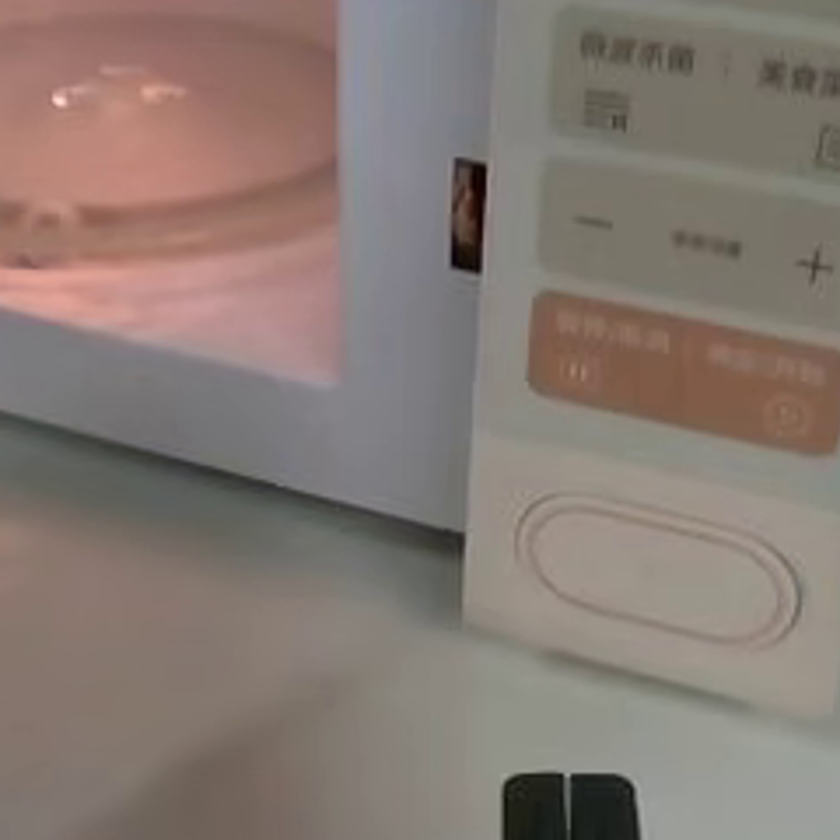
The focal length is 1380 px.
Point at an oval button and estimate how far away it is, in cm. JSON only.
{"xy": [663, 568], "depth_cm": 27.3}
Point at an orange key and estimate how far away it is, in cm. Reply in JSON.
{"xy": [705, 376], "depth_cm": 25.0}
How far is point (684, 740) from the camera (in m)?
0.292
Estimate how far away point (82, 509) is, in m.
0.344
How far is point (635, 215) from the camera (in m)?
0.240
